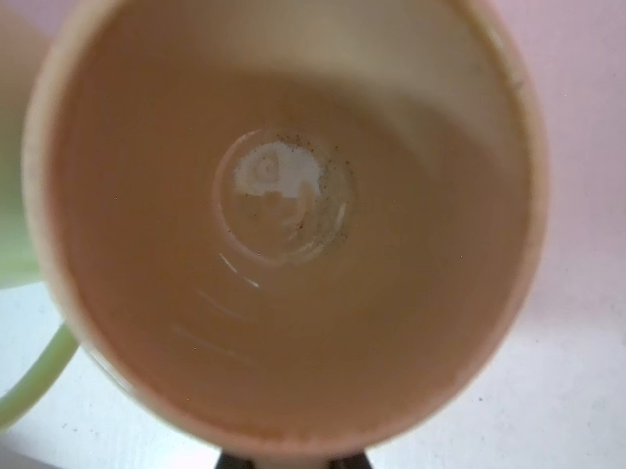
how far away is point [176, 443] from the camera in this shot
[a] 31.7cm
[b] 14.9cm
b
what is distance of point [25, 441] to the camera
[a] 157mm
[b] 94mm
a
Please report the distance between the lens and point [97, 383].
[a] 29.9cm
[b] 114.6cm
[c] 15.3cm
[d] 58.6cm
c
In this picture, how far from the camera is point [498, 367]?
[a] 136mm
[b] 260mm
a
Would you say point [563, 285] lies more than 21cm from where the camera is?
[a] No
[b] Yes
a
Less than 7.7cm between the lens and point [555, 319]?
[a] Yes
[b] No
b
